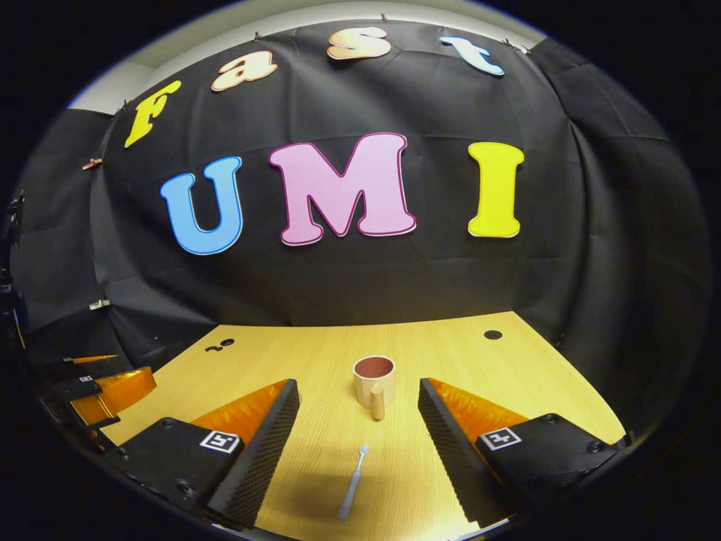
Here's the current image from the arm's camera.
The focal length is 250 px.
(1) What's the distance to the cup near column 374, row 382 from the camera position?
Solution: 14.2 in
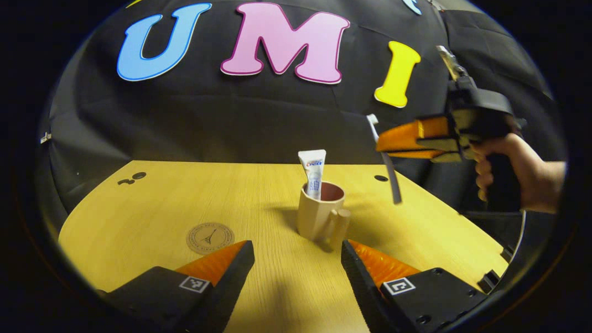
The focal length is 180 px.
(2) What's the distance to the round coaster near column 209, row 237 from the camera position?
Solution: 10.0 in
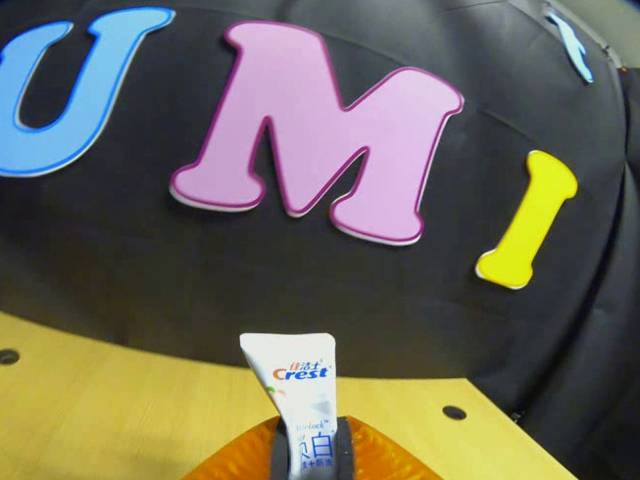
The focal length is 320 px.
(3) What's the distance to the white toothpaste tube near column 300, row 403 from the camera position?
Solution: 4.2 in
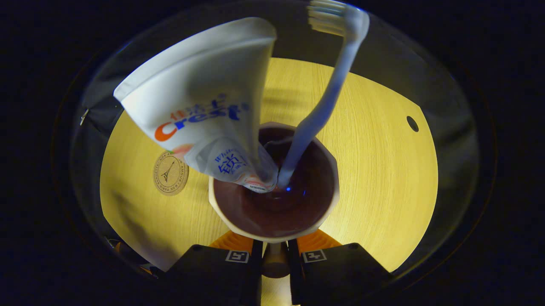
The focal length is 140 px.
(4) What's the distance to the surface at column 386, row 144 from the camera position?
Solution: 7.8 in
